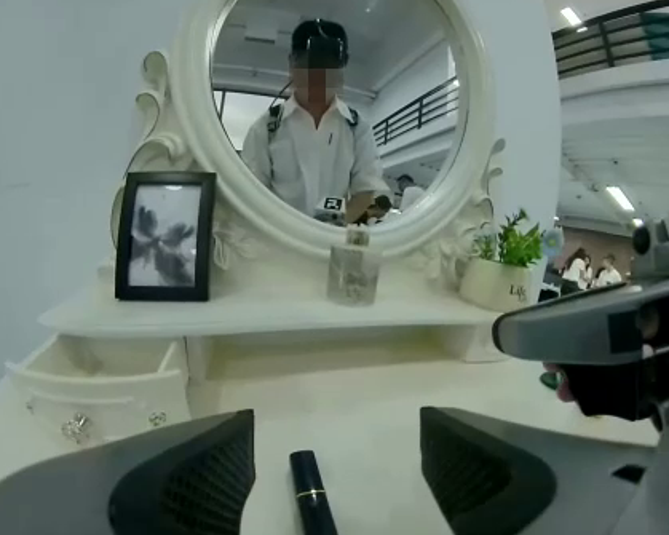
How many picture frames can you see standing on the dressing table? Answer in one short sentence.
There is one picture frame.

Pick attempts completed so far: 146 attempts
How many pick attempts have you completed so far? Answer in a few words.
146 attempts

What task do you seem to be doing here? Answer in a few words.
Picking up the dark tube, apparently

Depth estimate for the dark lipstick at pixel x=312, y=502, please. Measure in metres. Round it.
0.12 meters

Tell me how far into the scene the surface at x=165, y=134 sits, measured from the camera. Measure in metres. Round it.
0.26 meters

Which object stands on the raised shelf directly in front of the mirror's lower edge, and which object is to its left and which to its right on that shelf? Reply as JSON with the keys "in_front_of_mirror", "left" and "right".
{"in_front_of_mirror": "clear bottle", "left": "black picture frame", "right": "potted plant"}

